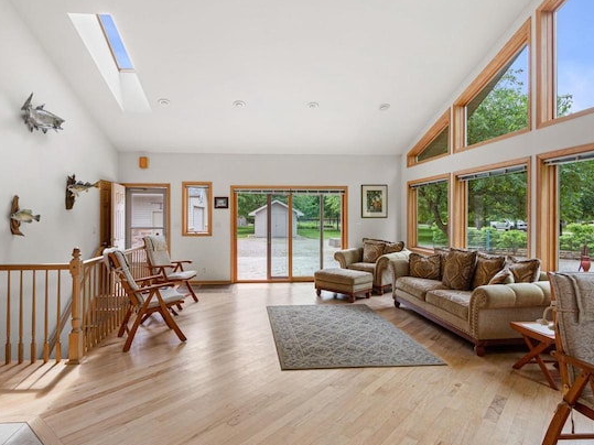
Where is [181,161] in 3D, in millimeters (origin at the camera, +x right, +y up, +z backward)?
(-2188, 1154, -6587)

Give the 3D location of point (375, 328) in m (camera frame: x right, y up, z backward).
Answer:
(0.90, -1.23, -4.19)

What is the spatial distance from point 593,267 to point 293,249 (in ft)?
14.7

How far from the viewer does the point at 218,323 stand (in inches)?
169

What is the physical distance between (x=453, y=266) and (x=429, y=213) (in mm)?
2025

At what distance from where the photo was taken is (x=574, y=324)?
2.10m

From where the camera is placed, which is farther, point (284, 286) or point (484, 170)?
point (284, 286)

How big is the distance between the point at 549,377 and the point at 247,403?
2.34 m

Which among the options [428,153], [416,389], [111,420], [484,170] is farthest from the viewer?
[428,153]

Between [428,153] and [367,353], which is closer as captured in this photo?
[367,353]

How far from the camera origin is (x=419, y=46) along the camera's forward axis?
168 inches

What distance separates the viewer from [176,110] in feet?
17.2

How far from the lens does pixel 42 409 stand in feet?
7.63

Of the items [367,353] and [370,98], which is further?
[370,98]

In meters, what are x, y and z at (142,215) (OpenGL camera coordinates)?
(-2.92, 0.14, -6.56)

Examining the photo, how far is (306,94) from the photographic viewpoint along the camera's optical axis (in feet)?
16.5

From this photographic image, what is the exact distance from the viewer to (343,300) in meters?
5.63

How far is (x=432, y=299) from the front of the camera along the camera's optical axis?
4258 millimetres

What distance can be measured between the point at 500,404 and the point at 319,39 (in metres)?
3.83

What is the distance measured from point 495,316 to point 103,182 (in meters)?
5.62

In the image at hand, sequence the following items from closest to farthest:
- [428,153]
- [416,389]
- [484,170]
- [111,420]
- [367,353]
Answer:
[111,420] < [416,389] < [367,353] < [484,170] < [428,153]

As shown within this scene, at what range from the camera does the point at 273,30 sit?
3866mm

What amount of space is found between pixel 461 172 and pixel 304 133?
2523 millimetres
